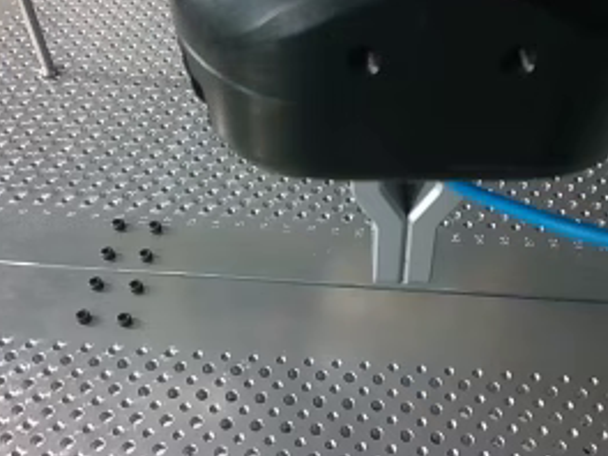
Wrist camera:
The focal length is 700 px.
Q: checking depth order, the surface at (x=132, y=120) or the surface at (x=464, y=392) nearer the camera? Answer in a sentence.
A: In the depth comparison of the surface at (x=132, y=120) and the surface at (x=464, y=392), the closer one is the surface at (x=464, y=392).
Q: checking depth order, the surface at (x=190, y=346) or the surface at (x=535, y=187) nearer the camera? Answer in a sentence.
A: In the depth comparison of the surface at (x=190, y=346) and the surface at (x=535, y=187), the closer one is the surface at (x=190, y=346).
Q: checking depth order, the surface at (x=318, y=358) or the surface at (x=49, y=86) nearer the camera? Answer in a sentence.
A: In the depth comparison of the surface at (x=318, y=358) and the surface at (x=49, y=86), the closer one is the surface at (x=318, y=358).
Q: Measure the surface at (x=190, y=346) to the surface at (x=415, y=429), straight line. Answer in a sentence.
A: Between the surface at (x=190, y=346) and the surface at (x=415, y=429), the distance is 17.1 centimetres.
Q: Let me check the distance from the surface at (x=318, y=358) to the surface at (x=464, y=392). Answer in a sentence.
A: The surface at (x=464, y=392) lies at a distance from the surface at (x=318, y=358) of about 10.5 centimetres.
